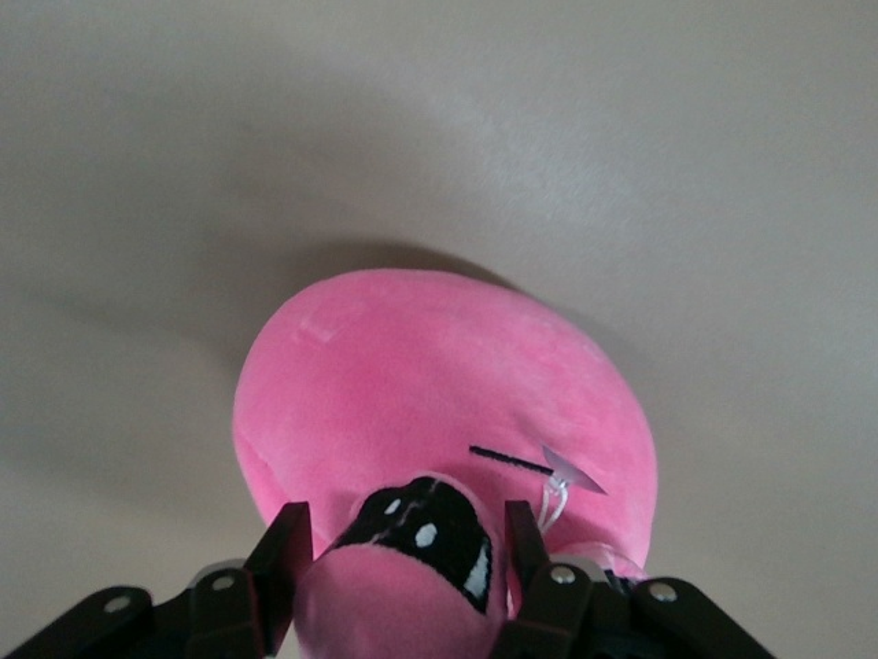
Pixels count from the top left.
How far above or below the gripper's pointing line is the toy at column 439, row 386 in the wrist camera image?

up: 3.6 cm

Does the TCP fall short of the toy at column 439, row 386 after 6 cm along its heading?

no

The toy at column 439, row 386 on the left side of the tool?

no

